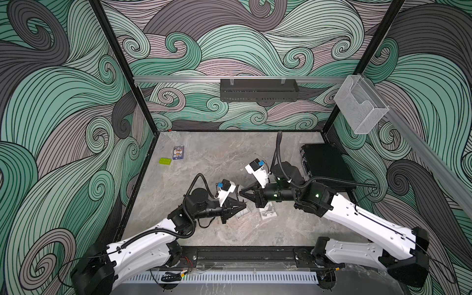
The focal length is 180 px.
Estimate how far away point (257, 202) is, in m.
0.563
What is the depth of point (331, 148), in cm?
107.0
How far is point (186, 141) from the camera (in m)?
1.178
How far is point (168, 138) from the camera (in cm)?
119.8
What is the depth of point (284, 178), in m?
0.487
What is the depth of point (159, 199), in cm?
91.9
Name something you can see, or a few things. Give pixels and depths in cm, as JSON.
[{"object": "blue playing card box", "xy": [178, 150], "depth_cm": 110.5}, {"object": "green toy building brick", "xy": [162, 161], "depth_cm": 105.4}, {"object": "right black corner post", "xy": [330, 120], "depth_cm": 118.8}, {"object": "white slotted cable duct", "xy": [148, 277], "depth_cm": 70.9}]
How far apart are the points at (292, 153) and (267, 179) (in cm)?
57.1
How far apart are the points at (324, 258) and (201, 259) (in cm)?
48.0
